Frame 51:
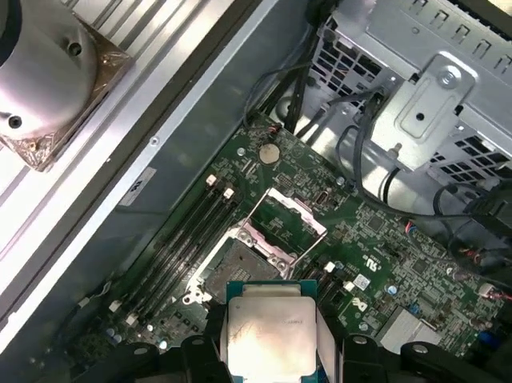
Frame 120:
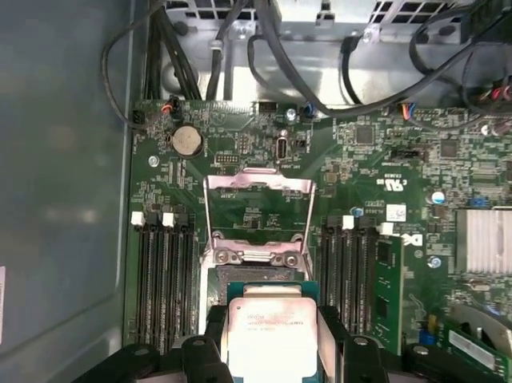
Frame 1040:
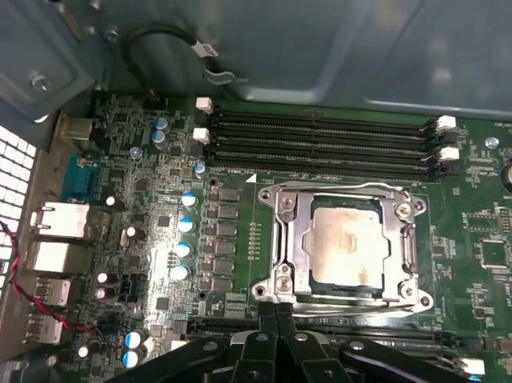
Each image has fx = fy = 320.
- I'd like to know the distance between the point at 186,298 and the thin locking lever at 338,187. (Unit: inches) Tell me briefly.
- Straight line: 4.3in.
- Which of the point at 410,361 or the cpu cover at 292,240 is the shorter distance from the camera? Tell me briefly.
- The nearer one is the point at 410,361.
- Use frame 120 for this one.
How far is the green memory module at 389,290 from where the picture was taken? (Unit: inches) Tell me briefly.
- Close to 7.5in.
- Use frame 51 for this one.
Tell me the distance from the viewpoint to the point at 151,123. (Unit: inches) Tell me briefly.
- Around 6.4in.
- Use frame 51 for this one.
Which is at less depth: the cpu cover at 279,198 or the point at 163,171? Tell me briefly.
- The point at 163,171 is nearer.
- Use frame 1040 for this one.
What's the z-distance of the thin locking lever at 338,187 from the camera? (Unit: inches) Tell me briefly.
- Roughly 7.6in.
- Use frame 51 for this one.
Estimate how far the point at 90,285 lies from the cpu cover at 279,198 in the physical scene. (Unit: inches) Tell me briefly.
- Close to 7.1in.
